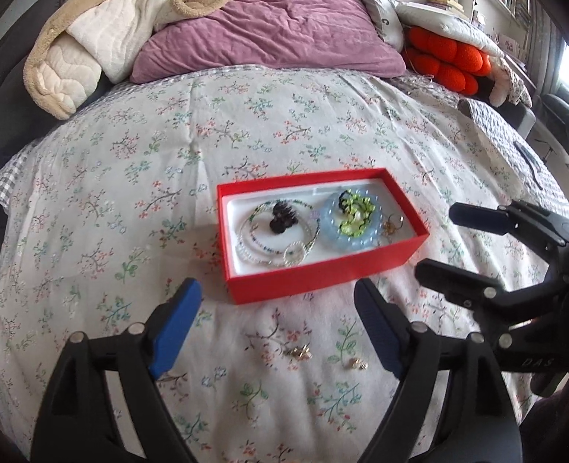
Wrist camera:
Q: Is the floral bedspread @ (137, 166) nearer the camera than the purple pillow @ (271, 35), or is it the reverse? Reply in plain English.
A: It's the floral bedspread.
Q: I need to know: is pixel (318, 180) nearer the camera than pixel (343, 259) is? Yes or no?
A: No.
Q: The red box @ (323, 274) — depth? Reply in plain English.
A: About 17.6cm from the camera.
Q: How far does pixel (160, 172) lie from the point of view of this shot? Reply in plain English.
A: I'd estimate 26.1cm.
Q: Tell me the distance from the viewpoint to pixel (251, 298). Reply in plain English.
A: The depth is 18.0cm.
